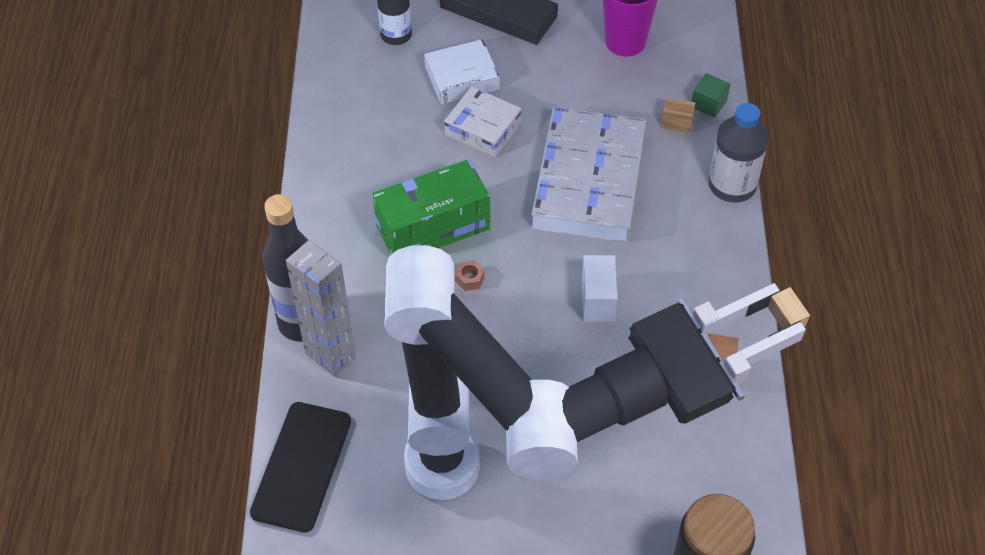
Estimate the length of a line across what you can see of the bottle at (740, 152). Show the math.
True size ≈ 6.2 cm
Edges: (715, 147), (763, 158)
Size in pixels = √((763 − 715)² + (158 − 147)²) = 49 px
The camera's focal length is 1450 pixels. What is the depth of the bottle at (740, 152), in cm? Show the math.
Depth = focal length × true size / size in pixels = 1450 × 6.2 / 49 = 183.5 cm
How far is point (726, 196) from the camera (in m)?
1.87
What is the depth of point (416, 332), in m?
1.36
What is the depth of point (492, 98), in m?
1.94
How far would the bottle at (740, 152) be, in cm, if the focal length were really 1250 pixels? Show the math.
Depth = focal length × true size / size in pixels = 1250 × 6.2 / 49 = 158.2 cm
